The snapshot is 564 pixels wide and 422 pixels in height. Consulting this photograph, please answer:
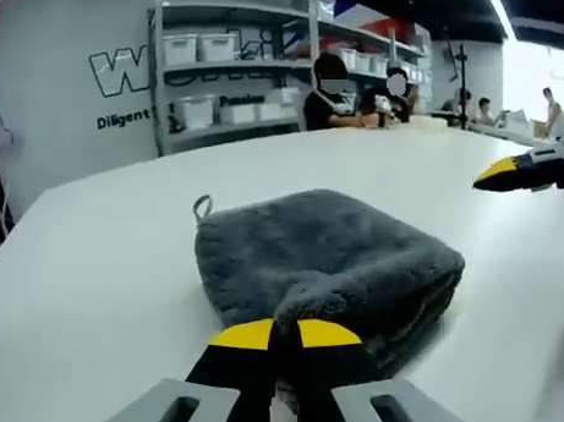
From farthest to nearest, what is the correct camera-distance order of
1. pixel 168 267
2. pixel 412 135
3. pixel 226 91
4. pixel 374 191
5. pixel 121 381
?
pixel 226 91
pixel 412 135
pixel 374 191
pixel 168 267
pixel 121 381

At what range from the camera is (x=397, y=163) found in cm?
64.4

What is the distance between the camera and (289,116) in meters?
2.387

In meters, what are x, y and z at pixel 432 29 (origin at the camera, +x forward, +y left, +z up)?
(3.987, -3.353, 3.995)

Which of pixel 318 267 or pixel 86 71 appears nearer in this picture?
pixel 318 267

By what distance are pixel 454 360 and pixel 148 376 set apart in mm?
236

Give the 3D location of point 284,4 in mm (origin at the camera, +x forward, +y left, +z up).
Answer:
(2477, -31, 2562)

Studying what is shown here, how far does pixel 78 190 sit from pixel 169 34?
2162 millimetres

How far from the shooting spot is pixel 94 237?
1.119 ft

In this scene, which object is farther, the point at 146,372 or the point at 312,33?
the point at 312,33

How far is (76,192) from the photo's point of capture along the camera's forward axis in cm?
57.5

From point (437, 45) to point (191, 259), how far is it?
6.478 m

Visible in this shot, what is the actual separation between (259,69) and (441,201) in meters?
2.773

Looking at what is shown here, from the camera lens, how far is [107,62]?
5.532ft

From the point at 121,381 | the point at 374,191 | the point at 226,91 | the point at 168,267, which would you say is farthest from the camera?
the point at 226,91

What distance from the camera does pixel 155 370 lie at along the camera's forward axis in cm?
15.6

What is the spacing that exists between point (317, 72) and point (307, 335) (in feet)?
5.771

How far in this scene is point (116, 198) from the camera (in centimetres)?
50.2

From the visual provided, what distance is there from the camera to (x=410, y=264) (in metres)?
0.150

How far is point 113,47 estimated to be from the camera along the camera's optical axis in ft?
5.438

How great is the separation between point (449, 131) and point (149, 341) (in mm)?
1739

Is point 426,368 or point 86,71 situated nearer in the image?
point 426,368

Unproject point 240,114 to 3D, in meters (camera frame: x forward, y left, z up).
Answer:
(2.178, 0.370, 0.856)
